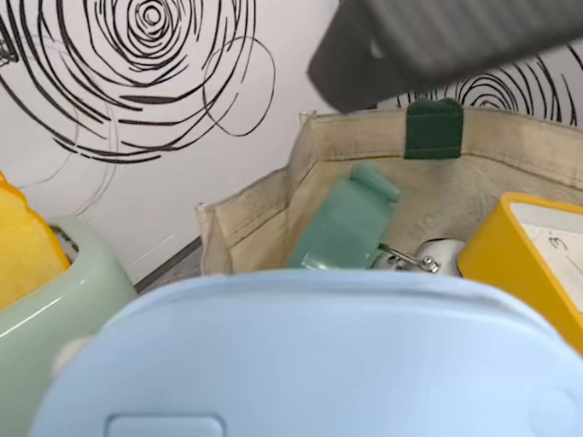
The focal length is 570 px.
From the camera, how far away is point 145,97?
673mm

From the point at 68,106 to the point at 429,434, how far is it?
0.61 metres

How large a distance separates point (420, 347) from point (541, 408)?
0.02 m

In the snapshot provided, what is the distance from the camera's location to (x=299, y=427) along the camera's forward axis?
0.260ft

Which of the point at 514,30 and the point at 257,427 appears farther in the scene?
the point at 257,427

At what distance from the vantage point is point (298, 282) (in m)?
0.08

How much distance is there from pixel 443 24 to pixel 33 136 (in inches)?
24.00

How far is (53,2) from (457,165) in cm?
42.3

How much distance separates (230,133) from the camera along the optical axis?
76.6 centimetres

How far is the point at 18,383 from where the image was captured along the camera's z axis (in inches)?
16.13

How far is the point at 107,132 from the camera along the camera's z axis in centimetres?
65.1

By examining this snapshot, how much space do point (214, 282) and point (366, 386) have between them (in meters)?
0.03

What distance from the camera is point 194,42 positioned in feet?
2.29

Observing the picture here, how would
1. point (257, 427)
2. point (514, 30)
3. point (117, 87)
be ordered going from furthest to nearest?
point (117, 87)
point (257, 427)
point (514, 30)

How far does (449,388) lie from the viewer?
0.08 meters

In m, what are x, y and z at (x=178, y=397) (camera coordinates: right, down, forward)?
(-0.016, 0.024, 0.081)

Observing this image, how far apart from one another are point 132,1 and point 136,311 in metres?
0.61

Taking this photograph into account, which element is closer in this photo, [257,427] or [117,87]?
[257,427]

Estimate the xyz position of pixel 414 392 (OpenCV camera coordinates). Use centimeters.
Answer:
(1.7, 2.3, 7.8)

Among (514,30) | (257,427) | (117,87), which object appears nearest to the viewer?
(514,30)

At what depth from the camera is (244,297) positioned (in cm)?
8.3

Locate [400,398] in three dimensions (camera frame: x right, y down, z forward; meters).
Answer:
(0.016, 0.024, 0.078)
